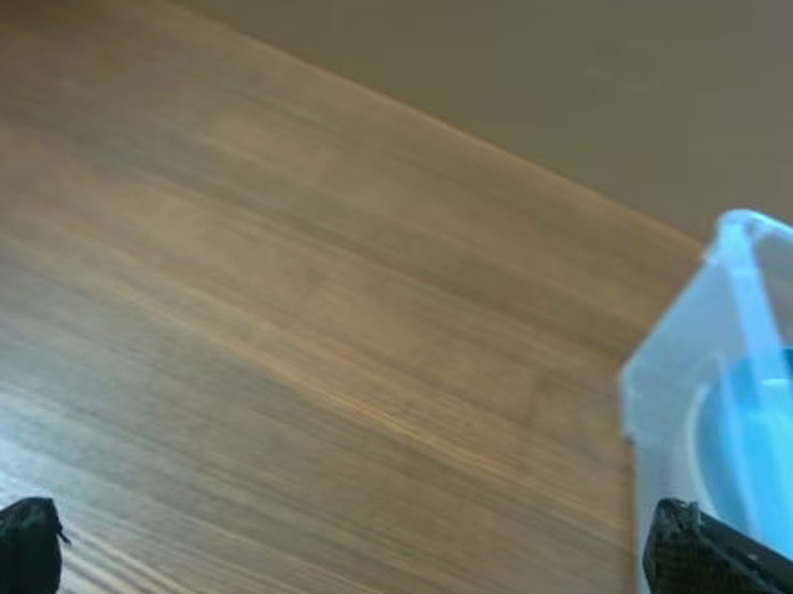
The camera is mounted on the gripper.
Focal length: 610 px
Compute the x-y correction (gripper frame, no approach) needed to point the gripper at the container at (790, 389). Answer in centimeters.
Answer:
The gripper should go 18.6 centimeters right and 7.2 centimeters down.
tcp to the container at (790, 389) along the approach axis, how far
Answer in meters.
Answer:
0.149 meters.
